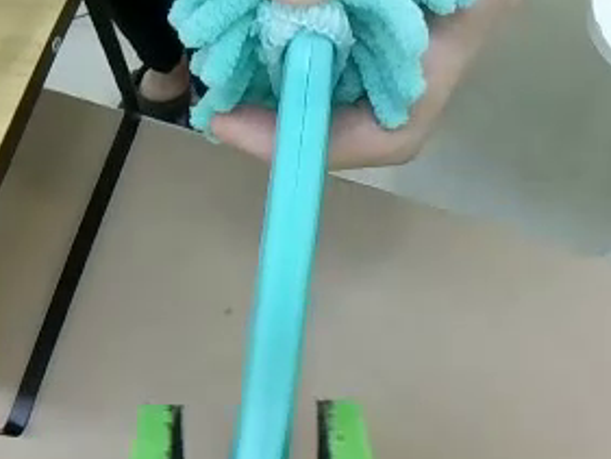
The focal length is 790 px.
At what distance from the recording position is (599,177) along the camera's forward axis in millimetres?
1409

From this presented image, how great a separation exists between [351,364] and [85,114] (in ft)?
0.717

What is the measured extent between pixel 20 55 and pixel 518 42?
51.83 inches

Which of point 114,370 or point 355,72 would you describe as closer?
point 355,72

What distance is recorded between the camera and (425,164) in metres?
1.393

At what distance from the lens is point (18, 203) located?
0.449 m

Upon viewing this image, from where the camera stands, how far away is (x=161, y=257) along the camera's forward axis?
447 mm

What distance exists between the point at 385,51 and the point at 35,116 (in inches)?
13.98

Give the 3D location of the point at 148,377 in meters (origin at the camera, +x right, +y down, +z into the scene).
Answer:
(-0.087, 0.083, 0.430)

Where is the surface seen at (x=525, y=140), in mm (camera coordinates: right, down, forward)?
(410, -162, 1417)

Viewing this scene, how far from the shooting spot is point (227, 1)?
16.0cm

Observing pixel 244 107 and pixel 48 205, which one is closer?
pixel 244 107

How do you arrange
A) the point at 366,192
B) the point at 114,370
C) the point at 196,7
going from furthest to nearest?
the point at 366,192, the point at 114,370, the point at 196,7

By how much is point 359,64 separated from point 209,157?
304mm

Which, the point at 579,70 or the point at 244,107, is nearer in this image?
the point at 244,107

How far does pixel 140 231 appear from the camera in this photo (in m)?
0.450

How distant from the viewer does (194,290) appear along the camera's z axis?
44.3 cm

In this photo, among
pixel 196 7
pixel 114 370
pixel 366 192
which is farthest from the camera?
pixel 366 192

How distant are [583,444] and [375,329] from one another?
0.145 metres

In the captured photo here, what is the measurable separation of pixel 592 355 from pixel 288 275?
0.361 m

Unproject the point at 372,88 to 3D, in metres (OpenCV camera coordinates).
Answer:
(0.015, -0.031, 0.169)

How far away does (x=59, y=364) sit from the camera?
16.83 inches

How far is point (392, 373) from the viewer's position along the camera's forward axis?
439 millimetres
